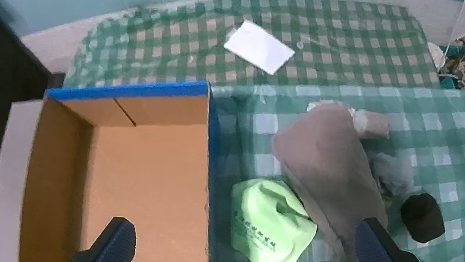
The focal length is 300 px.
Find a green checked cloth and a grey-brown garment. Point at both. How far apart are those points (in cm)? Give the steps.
Green checked cloth: at (341, 42), depth ≈ 88.0 cm
Grey-brown garment: at (319, 152), depth ≈ 35.7 cm
Offset in the image plane ≈ 38.4 cm
Depth offset = 88.0 - 35.7 = 52.3 cm
Distance = √(offset in the image plane² + depth offset²) = √(38.4² + 52.3²) = 64.9 cm
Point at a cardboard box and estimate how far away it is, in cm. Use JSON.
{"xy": [127, 152], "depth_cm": 41.0}
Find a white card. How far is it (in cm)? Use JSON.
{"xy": [249, 42], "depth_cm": 86.5}
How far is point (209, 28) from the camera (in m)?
0.898
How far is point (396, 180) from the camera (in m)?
0.350
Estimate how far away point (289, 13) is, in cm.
88.0
